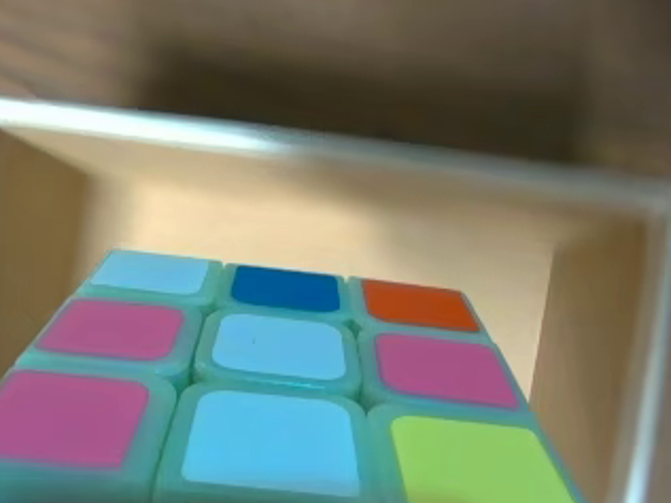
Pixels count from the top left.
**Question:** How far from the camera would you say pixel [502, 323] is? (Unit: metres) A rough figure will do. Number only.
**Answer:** 0.26

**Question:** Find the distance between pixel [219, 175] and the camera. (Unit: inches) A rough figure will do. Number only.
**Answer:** 9

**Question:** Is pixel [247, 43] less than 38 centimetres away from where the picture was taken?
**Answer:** Yes

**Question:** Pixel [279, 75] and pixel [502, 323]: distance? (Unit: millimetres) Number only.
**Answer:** 128

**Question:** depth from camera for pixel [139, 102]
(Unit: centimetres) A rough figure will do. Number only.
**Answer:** 28

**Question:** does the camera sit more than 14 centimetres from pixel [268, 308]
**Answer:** No

